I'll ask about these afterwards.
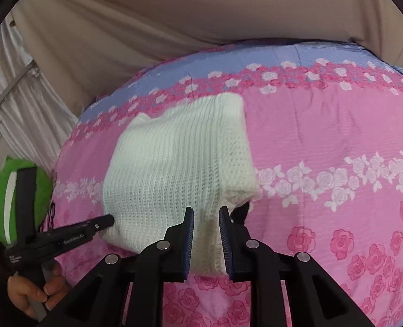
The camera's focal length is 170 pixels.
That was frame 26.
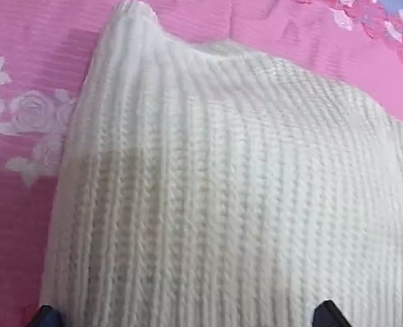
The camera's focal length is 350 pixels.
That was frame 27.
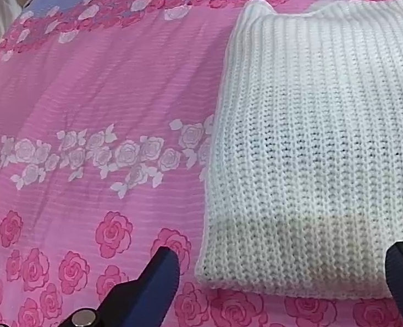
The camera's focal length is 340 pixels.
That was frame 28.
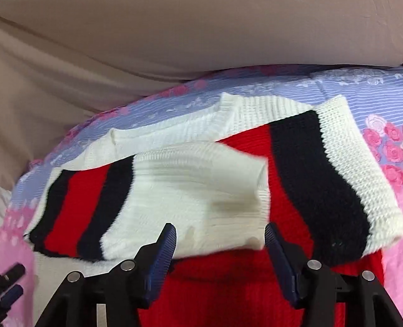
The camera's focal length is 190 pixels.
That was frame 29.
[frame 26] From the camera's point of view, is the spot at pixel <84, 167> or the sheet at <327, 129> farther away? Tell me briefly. The spot at pixel <84, 167>, I'd say.
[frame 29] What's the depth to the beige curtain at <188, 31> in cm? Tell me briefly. About 25.8cm.
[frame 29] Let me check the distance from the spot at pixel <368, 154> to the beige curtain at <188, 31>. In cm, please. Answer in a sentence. It's about 30.1cm.
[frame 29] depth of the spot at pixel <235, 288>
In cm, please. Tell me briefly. About 12.8cm.
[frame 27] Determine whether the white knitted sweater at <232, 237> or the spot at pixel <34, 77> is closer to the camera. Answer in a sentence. Pretty sure it's the white knitted sweater at <232, 237>.
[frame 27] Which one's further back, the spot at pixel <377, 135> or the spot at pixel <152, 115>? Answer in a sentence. It's the spot at pixel <377, 135>.
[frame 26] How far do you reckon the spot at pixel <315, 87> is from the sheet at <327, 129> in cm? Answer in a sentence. My estimate is 10.7cm.
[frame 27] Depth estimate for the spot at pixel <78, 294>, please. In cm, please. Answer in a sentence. The camera is 11.0cm from the spot at pixel <78, 294>.
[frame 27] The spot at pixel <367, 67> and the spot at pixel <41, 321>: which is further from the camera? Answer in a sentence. The farther one is the spot at pixel <367, 67>.
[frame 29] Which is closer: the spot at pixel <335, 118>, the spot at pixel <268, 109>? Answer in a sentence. The spot at pixel <335, 118> is nearer the lens.
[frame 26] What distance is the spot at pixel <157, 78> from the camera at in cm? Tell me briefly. 48.4cm from the camera.
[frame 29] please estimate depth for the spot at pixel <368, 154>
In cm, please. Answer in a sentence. I'd say 14.1cm.
